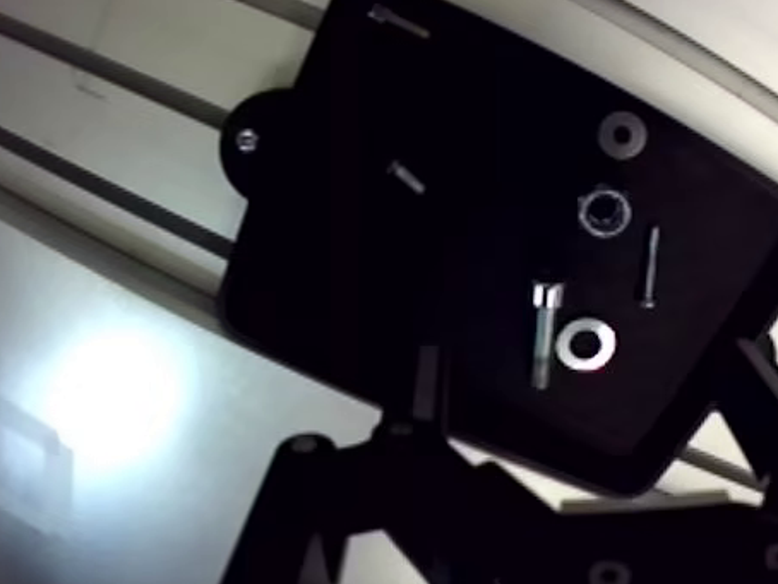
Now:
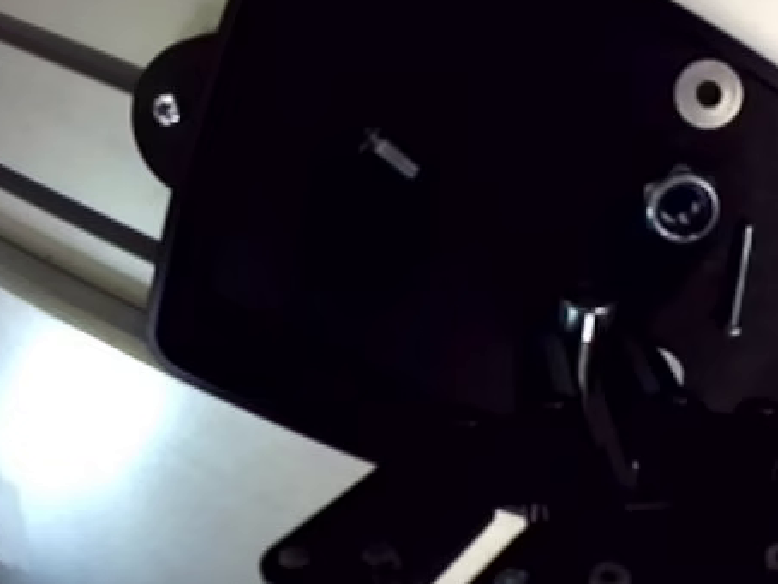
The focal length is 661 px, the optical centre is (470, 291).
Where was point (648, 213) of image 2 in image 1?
[580, 216]
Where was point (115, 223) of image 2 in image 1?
[196, 226]
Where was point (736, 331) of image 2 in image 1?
[650, 304]
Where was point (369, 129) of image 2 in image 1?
[392, 160]
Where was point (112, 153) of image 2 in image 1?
[200, 174]
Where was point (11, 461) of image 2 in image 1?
[71, 427]
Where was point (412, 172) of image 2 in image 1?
[420, 189]
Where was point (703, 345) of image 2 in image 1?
[626, 314]
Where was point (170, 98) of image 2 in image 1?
[250, 132]
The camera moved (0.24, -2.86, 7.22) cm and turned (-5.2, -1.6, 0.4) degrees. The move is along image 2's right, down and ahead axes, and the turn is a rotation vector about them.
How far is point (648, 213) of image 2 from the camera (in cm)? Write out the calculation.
Same point in image 1: (580, 216)
Lens distortion: small
Without the rotation = (580, 216) rotated by (5.2, 1.6, -0.4) degrees = (600, 153)
Shift in y = 153 - 213 = -60 px
Pixels from centre = 153 - 291 = -138 px
Depth = (focal length * move down - pixels from centre * move ahead) / shift = (661 * (-2.86) - (-138) * 7.22) / (-60) = (-1890.46 - (-996.36)) / (-60) = -894.1 / (-60) = 14.9 cm
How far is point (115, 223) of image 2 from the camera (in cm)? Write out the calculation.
Same point in image 1: (196, 226)
Lens distortion: too large to triangulate
Estimated depth: about 18.3 cm
